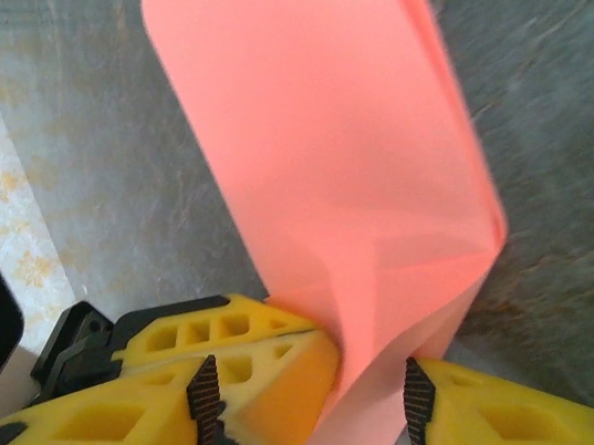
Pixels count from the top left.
Query: Is the spot at pixel x=358, y=342 at less than 0.08 m from the camera?
Result: No
Query: Is the spot at pixel x=267, y=432 at less than 0.05 m from the camera?
Result: No
Query: Is the spot at pixel x=148, y=287 at less than 0.39 m from the camera?
Result: Yes
Query: Is the spot at pixel x=528, y=182 at less than 0.1 m from the camera?
Result: Yes
Query: Is the spot at pixel x=183, y=206 at less than 0.5 m from the camera?
Result: Yes
Query: Is the spot at pixel x=58, y=327 at less than 0.088 m from the camera?
Result: No
